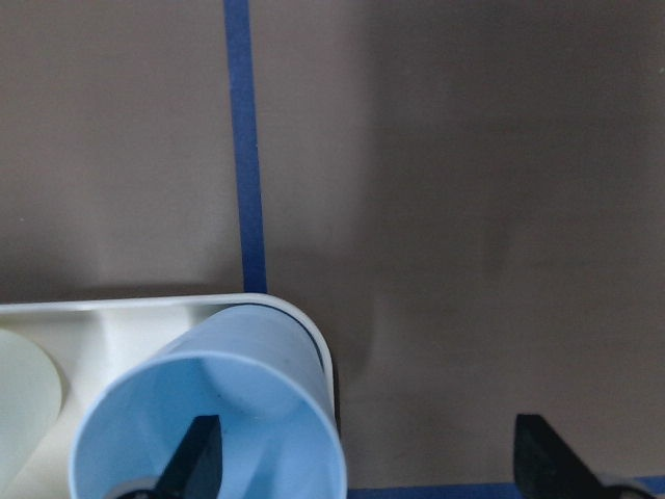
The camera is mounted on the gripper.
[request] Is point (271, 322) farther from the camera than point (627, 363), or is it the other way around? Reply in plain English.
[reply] Point (627, 363), it's more distant.
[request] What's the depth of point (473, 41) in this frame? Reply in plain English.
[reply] I'd estimate 196 millimeters.
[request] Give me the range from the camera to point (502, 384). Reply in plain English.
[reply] Point (502, 384) sits about 220 millimeters away.
